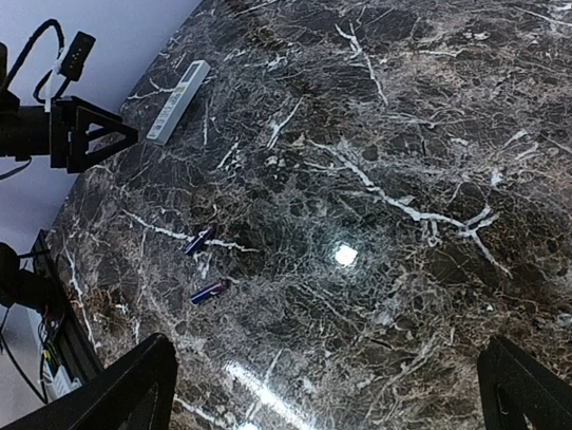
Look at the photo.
Question: How far ahead of the fingertips, along the gripper's axis, is the purple battery @ 214,290 (inches)?
Answer: Around 7.2 in.

Question: In which direction and by how much should the end effector translate sideways to align with the purple battery @ 214,290 (inches)?
Answer: Left: 4.3 in.

